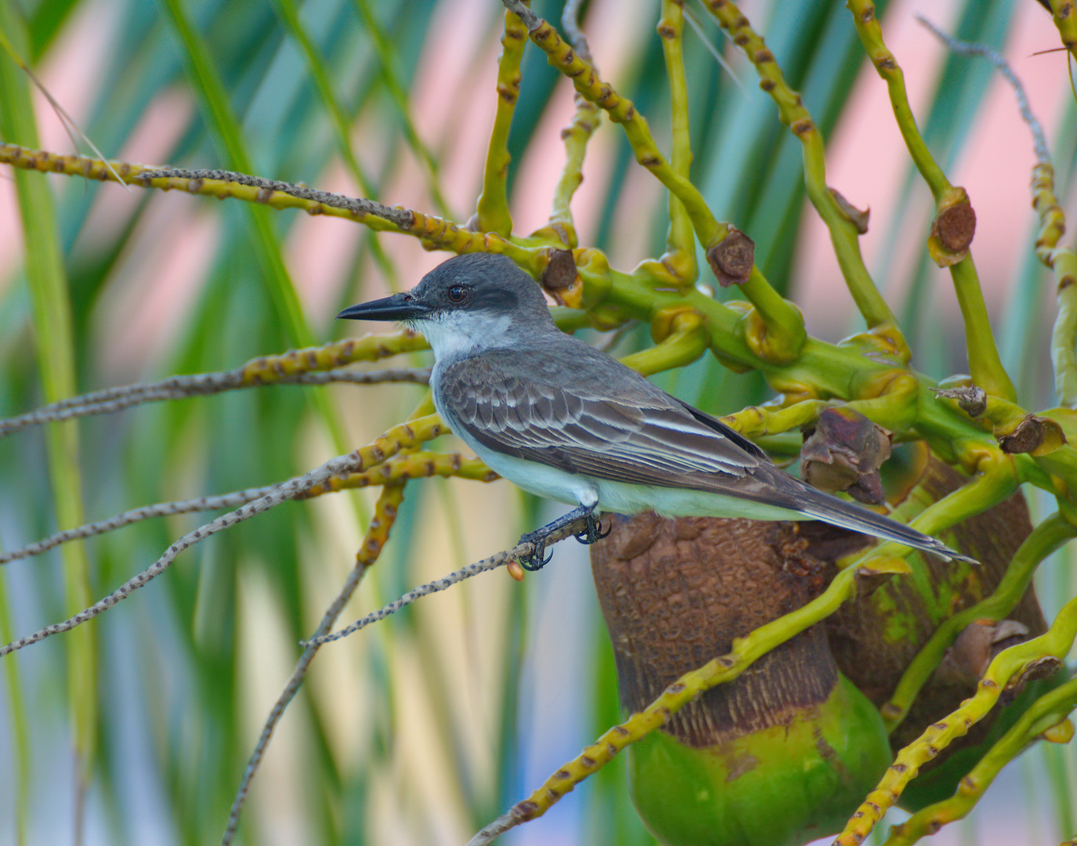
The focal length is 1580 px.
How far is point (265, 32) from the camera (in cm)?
57.1
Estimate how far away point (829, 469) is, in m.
0.470
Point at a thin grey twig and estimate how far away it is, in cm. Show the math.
Position in the image: (301, 668)
Opposite edges: (221, 843), (402, 490)
Span in pixels = √((402 - 221)² + (843 - 490)²) = 397 px
Real span ≈ 11.6 cm
Distance = focal length · real span / span in pixels = 1580 · 11.6 / 397 = 46.2 cm
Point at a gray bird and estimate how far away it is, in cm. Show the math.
Position in the image: (588, 417)
Opposite edges: (355, 305), (971, 559)
Span in pixels = √((971 - 355)² + (559 - 305)²) = 666 px
Real span ≈ 26.1 cm
Distance = focal length · real span / span in pixels = 1580 · 26.1 / 666 = 61.9 cm
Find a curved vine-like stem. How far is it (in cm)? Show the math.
Position in the image: (444, 584)
Opposite edges: (304, 647), (583, 522)
Span in pixels = √((583 - 304)² + (647 - 522)²) = 306 px
Real span ≈ 8.4 cm
Distance = focal length · real span / span in pixels = 1580 · 8.4 / 306 = 43.4 cm
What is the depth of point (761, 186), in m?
0.557
